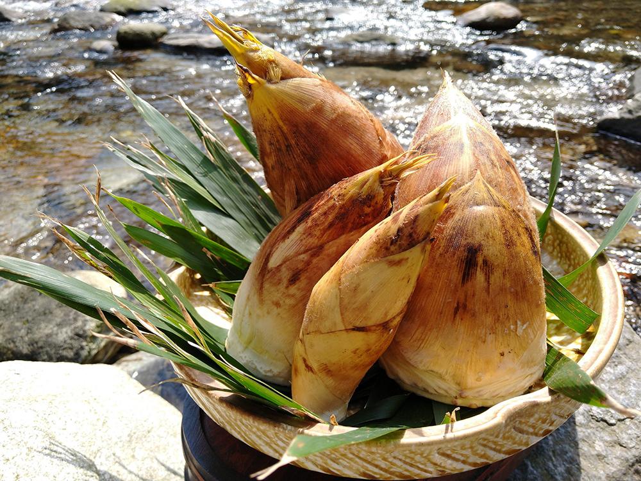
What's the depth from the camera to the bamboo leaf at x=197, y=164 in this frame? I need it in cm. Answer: 84.0 centimetres
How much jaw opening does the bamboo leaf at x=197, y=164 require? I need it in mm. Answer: 21 millimetres
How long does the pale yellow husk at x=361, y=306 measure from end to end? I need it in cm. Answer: 17.5 centimetres
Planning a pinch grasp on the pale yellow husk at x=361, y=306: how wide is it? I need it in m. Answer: 0.059 metres
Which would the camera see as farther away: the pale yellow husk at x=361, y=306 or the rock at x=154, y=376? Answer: The rock
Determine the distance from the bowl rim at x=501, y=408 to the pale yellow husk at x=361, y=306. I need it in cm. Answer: 11.6 centimetres
